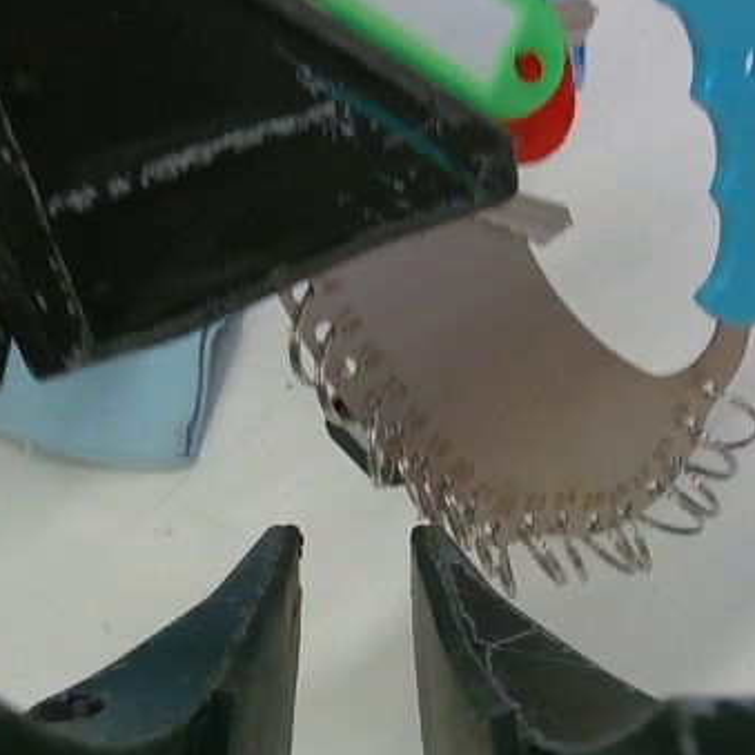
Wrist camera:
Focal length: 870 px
Operator: What is the Euclidean distance from the gripper fingertips to the green tag @ (439, 5)?
a: 18 centimeters
b: 9 centimeters
Robot: b
